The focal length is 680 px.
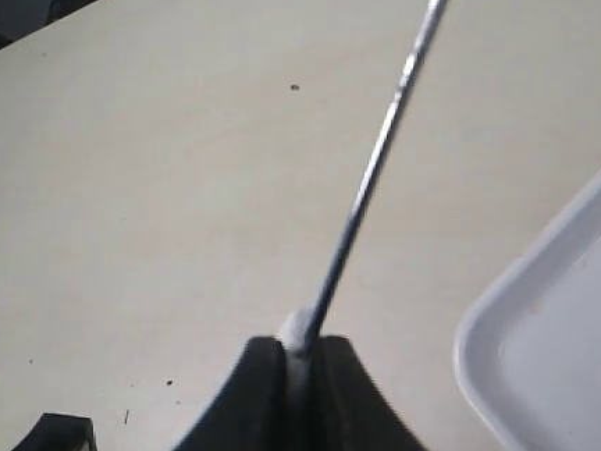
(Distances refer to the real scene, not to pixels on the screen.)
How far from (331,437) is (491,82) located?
0.304 metres

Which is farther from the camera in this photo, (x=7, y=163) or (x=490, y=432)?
(x=7, y=163)

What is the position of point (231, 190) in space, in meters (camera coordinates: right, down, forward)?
(-0.047, -0.024, 0.465)

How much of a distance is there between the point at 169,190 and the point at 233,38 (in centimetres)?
12.8

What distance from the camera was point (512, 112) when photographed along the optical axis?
1.122 feet

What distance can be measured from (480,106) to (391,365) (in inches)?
5.53

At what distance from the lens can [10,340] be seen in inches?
23.26

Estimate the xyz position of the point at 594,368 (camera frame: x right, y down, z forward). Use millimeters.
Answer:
(117, 56, 276)

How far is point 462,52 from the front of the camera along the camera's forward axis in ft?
1.230

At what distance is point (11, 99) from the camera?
30.63 inches

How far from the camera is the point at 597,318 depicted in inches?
11.06

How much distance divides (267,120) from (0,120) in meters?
0.448

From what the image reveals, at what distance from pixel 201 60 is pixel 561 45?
300 mm

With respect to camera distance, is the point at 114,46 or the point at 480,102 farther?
the point at 114,46

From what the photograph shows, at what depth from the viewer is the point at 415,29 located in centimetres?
40.4

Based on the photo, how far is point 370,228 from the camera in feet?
1.235

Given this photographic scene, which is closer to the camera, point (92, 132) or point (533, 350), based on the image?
point (533, 350)

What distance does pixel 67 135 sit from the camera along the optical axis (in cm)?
65.6

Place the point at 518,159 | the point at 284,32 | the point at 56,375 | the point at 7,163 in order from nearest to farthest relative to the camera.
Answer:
the point at 518,159 < the point at 284,32 < the point at 56,375 < the point at 7,163

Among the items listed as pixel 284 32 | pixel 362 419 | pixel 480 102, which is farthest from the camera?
pixel 284 32

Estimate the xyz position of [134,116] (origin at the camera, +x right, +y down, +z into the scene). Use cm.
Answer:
(-14.3, -9.4, 58.6)

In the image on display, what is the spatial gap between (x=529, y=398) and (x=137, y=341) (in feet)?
0.919

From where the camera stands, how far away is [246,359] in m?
0.106
